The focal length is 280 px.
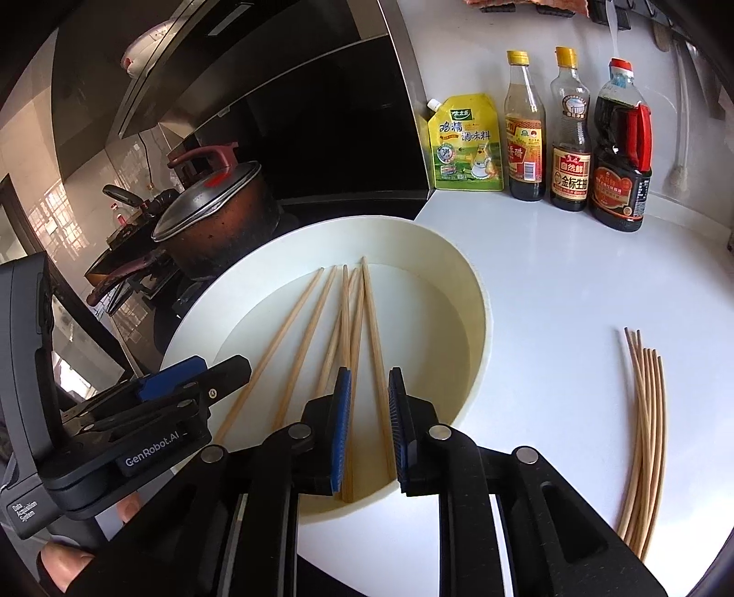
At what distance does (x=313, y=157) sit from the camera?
1.656 ft

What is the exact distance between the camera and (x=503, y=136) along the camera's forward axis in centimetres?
36.2

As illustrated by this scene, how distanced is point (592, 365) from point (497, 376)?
0.095 m

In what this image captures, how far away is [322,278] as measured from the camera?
1.071 feet

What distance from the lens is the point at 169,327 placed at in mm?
424

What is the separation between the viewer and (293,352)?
0.261 metres

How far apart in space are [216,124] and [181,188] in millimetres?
435

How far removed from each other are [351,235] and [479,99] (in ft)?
1.114

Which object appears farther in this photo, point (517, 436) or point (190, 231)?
point (190, 231)

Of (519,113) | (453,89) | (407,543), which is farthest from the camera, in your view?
(453,89)

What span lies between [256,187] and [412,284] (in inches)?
9.63

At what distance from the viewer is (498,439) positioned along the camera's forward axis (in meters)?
0.181

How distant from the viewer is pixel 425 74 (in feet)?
1.144

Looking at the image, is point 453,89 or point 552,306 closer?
point 552,306

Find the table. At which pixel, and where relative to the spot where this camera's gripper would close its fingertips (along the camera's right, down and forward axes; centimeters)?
(551, 294), offset (19.2, -5.6, 12.4)

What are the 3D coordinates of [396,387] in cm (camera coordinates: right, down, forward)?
(1.1, 2.8, 10.6)

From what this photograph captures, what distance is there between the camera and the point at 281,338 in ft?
0.908

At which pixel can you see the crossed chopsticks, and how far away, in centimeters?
(356,349), 23.8 centimeters

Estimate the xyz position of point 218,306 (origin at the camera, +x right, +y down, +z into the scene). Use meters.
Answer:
(-0.174, -0.009, 0.293)
